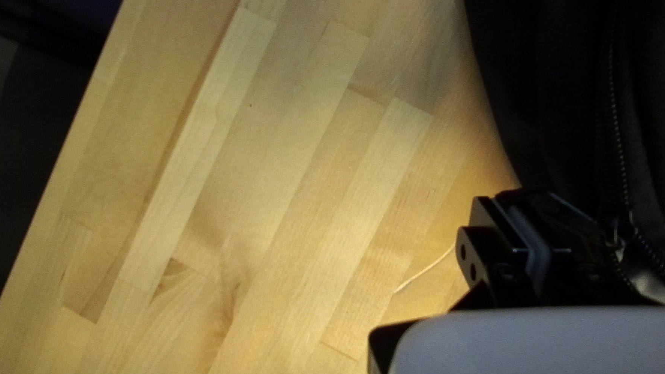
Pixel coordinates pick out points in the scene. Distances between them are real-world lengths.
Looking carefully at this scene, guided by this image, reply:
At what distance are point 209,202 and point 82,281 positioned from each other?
4.21 inches

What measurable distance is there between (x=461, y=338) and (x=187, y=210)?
0.727 ft

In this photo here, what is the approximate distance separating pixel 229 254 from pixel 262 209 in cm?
3.7

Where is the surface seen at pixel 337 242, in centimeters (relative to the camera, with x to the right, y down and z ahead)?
(0.3, 3.5, 24.9)

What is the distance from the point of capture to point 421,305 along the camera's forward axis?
24.3cm

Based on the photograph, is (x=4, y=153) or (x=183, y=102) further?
(x=4, y=153)

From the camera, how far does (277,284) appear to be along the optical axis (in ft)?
0.834

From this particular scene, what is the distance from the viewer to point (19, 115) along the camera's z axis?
15.27 inches

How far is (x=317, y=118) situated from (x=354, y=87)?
30 millimetres

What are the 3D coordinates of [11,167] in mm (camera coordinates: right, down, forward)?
(-322, -20, 400)

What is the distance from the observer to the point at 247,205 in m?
0.255

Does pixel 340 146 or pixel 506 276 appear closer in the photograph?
pixel 506 276

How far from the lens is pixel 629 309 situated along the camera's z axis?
0.080m

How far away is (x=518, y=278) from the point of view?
11.1cm

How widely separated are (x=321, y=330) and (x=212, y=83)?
0.173 m

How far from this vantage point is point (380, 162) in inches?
9.60

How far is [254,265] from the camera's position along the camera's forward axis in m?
0.256

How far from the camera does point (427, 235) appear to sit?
0.242 meters

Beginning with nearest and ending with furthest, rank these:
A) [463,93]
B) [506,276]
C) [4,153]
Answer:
[506,276]
[463,93]
[4,153]

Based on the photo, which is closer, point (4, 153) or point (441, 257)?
point (441, 257)

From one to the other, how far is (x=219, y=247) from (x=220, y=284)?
2.4 centimetres

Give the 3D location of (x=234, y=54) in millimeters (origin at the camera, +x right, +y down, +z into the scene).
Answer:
(-62, -84, 253)

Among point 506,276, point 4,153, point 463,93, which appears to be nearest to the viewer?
point 506,276
